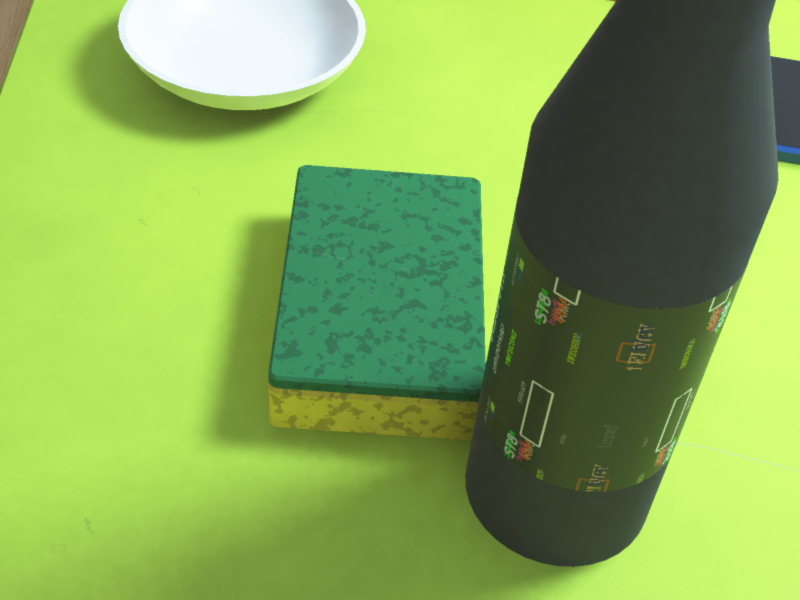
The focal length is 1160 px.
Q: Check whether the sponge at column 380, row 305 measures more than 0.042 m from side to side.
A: yes
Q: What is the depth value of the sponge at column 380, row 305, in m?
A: 0.392
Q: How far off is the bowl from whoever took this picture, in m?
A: 0.532
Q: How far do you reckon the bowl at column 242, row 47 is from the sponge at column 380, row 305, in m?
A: 0.194
